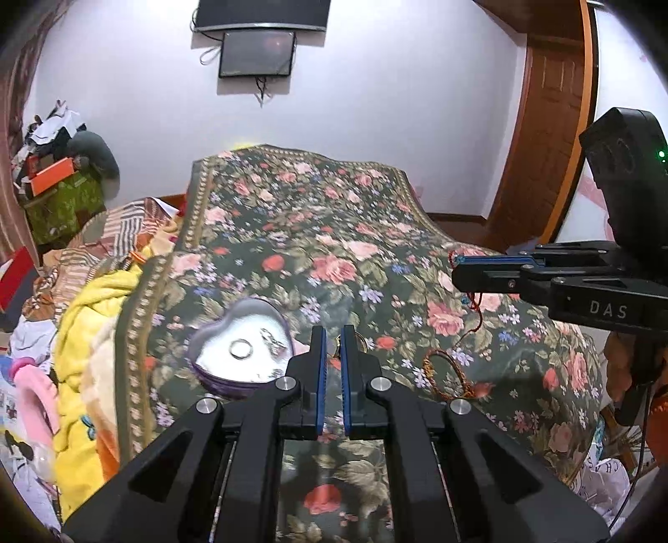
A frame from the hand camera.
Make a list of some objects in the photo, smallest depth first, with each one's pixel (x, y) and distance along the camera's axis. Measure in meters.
1. silver ring: [241, 349]; 0.212 m
2. silver earring: [276, 348]; 0.216 m

